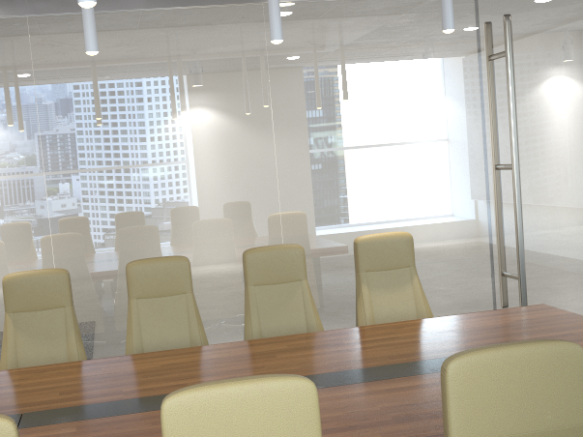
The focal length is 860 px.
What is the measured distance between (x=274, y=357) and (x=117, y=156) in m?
3.19

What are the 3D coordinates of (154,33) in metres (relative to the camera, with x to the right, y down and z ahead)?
(-1.17, -1.58, 7.33)

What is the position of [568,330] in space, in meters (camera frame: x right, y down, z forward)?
(1.56, 0.63, 4.87)

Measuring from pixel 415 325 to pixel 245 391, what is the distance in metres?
3.16

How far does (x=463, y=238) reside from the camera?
804cm

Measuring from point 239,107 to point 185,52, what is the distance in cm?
66

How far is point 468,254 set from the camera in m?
8.06

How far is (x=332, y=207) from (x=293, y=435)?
5.47 metres

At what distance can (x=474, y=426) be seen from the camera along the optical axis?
245cm

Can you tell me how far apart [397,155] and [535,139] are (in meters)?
1.37

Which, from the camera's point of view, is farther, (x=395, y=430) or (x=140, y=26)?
(x=140, y=26)

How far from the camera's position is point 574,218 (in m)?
8.31

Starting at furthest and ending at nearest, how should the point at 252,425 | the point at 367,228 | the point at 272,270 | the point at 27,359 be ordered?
the point at 367,228 > the point at 272,270 > the point at 27,359 > the point at 252,425

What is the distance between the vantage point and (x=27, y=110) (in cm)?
714

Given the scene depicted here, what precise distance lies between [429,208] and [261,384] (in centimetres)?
582

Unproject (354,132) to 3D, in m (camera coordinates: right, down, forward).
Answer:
(0.56, -0.77, 7.76)

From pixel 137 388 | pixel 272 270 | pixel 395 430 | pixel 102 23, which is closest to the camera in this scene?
pixel 395 430

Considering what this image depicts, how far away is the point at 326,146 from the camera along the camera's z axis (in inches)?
304

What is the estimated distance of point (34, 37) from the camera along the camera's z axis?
7.13m

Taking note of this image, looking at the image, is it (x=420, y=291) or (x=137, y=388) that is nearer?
(x=137, y=388)

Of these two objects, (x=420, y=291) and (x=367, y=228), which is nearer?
(x=420, y=291)

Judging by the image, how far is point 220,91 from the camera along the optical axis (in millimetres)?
7484

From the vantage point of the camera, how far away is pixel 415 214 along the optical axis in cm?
793
